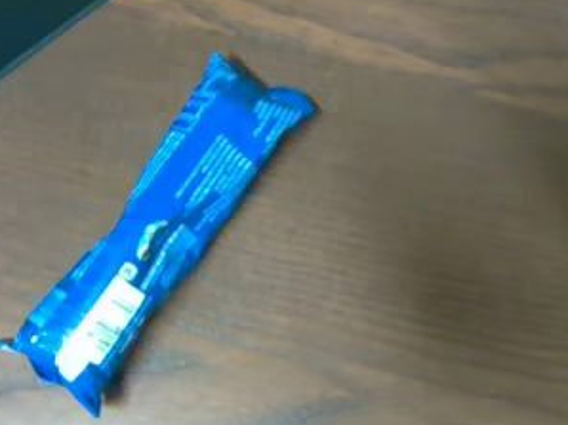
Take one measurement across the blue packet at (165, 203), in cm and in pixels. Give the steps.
True span ~ 16.7 cm
Edges: (43, 378), (254, 79)
Apparent span = sqrt((254 - 43)**2 + (378 - 79)**2) = 366 px
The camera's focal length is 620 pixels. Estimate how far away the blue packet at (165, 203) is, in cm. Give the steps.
Depth = focal length * true span / apparent span = 620 * 16.7 / 366 = 28.3 cm
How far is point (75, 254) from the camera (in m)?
0.309
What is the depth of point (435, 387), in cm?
31.0
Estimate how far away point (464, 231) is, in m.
0.330
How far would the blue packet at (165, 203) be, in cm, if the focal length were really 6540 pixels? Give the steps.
Depth = focal length * true span / apparent span = 6540 * 16.7 / 366 = 298.4 cm
